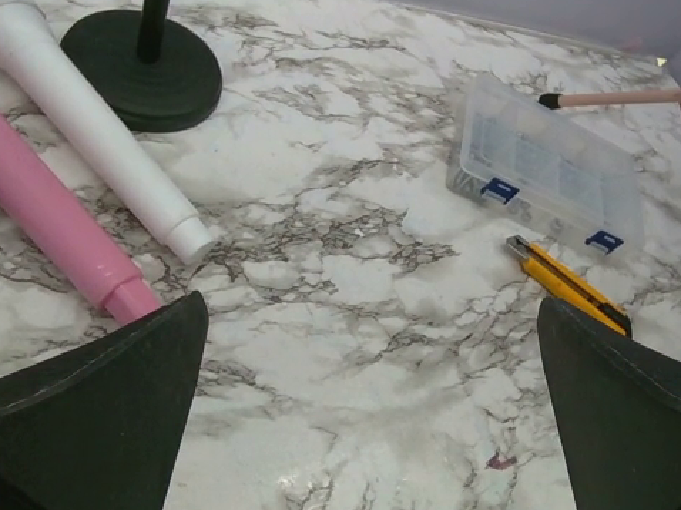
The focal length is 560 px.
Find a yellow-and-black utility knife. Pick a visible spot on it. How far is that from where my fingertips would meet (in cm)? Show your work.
Where the fingertips would meet: at (371, 310), depth ~ 14.9 cm
Yellow-and-black utility knife: at (539, 264), depth ~ 49.4 cm
Ahead = object depth - fingertip depth = 49.4 - 14.9 = 34.5 cm
Right of the fingertips ~ 13.3 cm
Down from the fingertips ~ 0.3 cm
Total distance = sqrt(ahead**2 + right**2 + down**2) = sqrt(34.5**2 + 13.3**2 + 0.3**2) = 37.0 cm
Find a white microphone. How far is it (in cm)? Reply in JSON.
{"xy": [7, 26], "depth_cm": 35.2}
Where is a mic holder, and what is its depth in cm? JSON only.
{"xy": [153, 69], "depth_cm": 41.3}
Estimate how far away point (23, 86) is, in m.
0.359
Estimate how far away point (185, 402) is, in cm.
13.4
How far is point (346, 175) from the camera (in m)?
0.470
